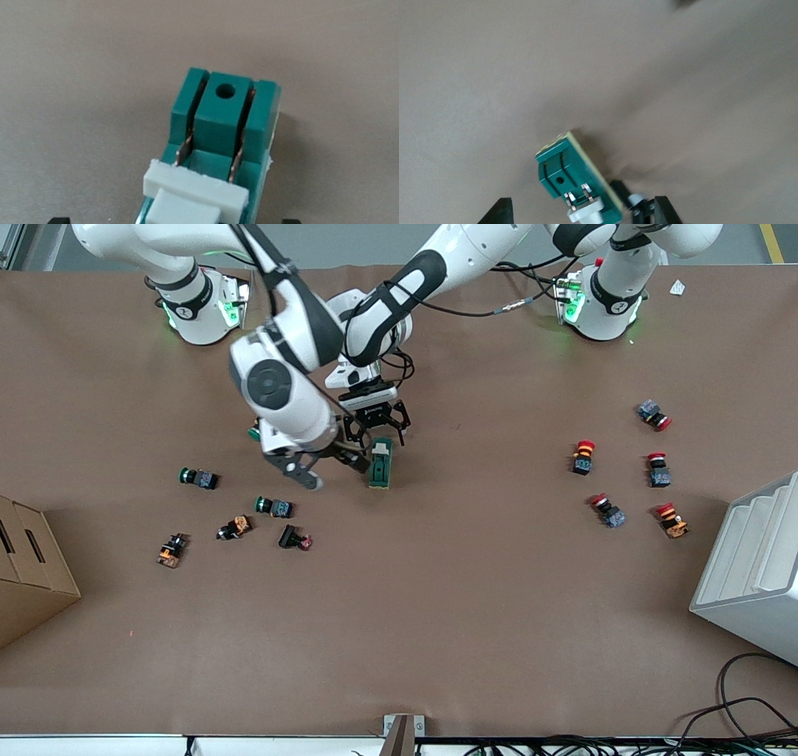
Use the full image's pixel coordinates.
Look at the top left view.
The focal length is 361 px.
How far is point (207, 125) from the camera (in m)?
0.152
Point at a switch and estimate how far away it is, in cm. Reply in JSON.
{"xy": [220, 113], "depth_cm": 15.2}
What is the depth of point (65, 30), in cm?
27.1
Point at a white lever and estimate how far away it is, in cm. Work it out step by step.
Position in the image: (194, 203)
Edge pixels: (144, 191), (238, 223)
Apparent size = √((238 - 144)² + (223 - 191)²) = 99 px
Actual size ≈ 3.7 cm
Depth = focal length · actual size / apparent size = 361 · 3.7 / 99 = 13.5 cm
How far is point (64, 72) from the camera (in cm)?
24.4
